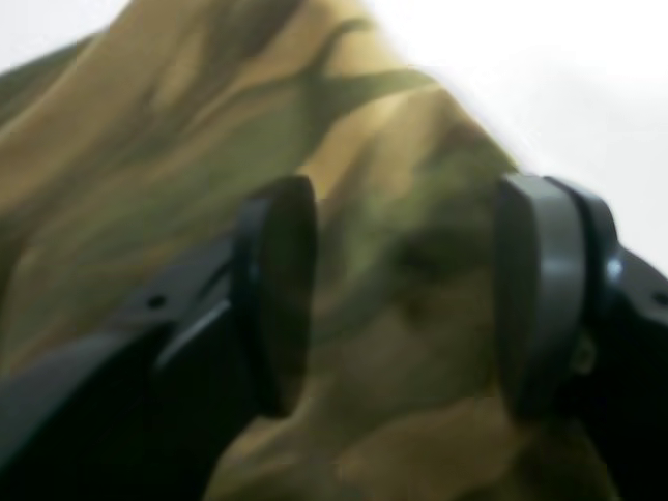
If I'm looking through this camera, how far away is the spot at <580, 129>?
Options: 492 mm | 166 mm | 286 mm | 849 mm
166 mm

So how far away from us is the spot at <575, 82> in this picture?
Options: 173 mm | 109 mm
173 mm

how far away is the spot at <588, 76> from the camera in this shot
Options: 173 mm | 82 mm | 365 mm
173 mm

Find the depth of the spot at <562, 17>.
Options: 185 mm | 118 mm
185 mm

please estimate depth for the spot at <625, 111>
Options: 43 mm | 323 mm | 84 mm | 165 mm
165 mm

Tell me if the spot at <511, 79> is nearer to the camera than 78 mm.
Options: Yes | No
No

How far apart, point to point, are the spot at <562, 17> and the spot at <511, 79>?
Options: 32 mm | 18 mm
32 mm

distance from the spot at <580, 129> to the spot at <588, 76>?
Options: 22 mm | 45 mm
22 mm

